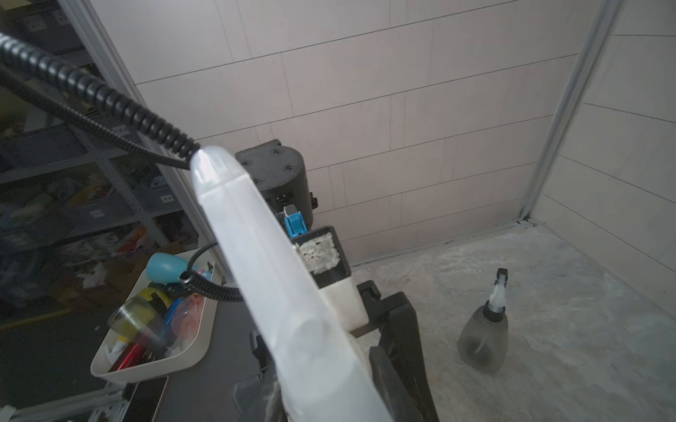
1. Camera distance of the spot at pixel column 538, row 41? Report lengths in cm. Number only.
54.2
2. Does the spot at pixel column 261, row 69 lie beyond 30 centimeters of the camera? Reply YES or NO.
YES
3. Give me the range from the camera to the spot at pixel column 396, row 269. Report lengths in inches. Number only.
28.6
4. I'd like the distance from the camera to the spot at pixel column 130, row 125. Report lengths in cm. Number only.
10.2
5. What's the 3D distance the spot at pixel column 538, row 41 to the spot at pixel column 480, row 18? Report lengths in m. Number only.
0.163
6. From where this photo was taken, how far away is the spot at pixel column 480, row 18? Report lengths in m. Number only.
0.504
